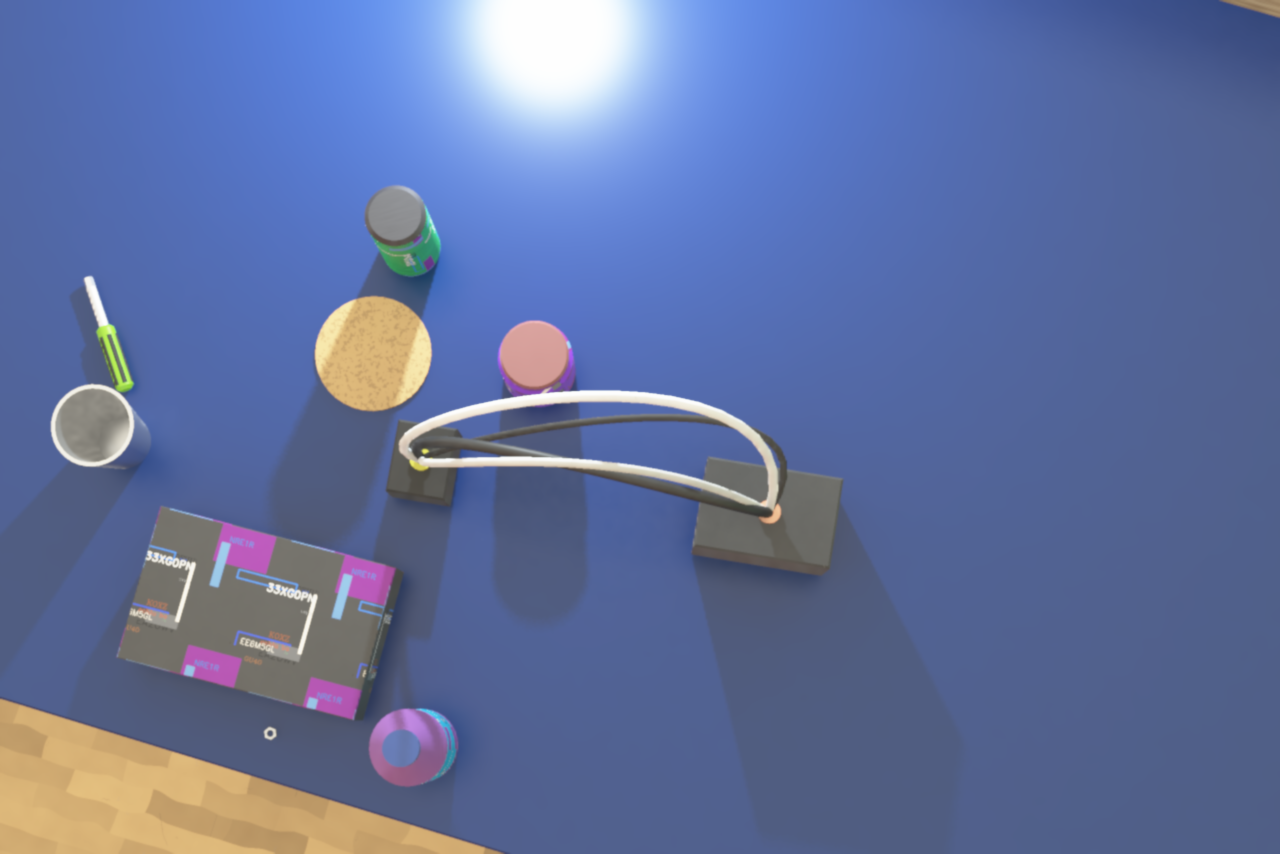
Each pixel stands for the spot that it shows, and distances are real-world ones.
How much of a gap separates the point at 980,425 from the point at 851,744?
309 millimetres

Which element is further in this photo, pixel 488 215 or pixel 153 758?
pixel 153 758

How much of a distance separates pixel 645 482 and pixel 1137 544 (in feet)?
1.59

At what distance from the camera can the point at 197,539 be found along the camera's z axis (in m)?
1.84

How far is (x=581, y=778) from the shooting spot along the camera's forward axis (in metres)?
1.88

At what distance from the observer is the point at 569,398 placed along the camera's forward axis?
1.60 metres

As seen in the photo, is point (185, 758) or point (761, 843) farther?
point (185, 758)

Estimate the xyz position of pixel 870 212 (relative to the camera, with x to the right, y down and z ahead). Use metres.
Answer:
(0.211, -0.196, 1.943)

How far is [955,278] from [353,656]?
63.8 cm

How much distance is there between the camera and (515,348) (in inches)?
72.07

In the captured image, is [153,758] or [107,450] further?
[153,758]

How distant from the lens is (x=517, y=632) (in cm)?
189.2

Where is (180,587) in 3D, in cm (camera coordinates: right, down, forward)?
(-39.7, 13.9, 183.4)

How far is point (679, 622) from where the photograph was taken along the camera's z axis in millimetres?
1893

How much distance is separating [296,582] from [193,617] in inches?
3.67

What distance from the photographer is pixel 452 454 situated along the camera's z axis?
185.8cm

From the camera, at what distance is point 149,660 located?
5.989 feet

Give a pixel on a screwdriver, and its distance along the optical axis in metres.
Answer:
(109, 342), 1.912 metres

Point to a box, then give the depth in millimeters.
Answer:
[261,614], 1830 millimeters
